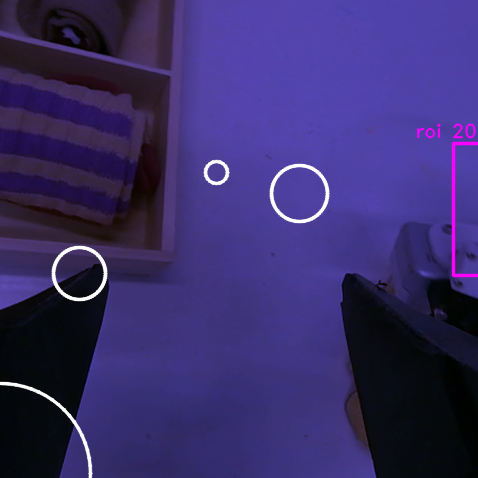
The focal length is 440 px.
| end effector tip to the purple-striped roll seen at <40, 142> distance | 4.8in. |
